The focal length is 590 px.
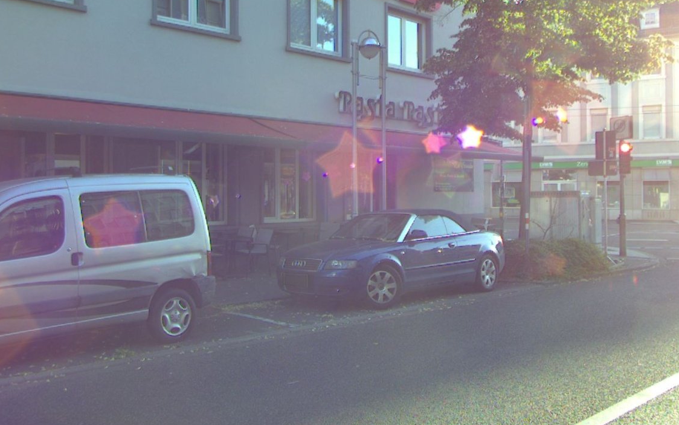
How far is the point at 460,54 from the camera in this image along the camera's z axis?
13614 millimetres

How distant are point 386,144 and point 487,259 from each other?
3406 millimetres

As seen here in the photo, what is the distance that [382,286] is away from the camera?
28.2 feet

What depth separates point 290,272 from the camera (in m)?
8.52

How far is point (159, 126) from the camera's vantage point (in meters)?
8.86

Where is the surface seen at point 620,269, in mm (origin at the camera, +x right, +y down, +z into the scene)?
(5735, 1122, 13198)

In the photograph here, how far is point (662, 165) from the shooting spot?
39879mm

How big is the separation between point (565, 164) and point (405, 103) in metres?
29.2

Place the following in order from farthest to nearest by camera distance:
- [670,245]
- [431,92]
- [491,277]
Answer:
1. [670,245]
2. [431,92]
3. [491,277]

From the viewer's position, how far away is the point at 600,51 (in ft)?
38.2

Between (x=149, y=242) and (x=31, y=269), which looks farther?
(x=149, y=242)

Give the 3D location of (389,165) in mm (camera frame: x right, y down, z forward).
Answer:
(1262, -1179, 15900)

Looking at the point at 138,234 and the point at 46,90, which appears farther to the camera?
the point at 46,90

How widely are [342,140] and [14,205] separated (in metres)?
7.50

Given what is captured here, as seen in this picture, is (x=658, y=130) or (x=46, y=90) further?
(x=658, y=130)

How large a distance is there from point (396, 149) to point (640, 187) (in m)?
32.7

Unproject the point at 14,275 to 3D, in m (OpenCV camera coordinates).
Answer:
(-2.88, 0.55, 4.98)

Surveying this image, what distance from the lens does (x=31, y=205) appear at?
5331mm

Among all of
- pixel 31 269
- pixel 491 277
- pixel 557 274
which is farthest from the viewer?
pixel 557 274

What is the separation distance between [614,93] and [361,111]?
31.5 metres

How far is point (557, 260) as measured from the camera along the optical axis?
12.1m

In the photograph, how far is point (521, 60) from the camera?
1374 cm

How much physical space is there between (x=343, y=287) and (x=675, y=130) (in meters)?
38.1
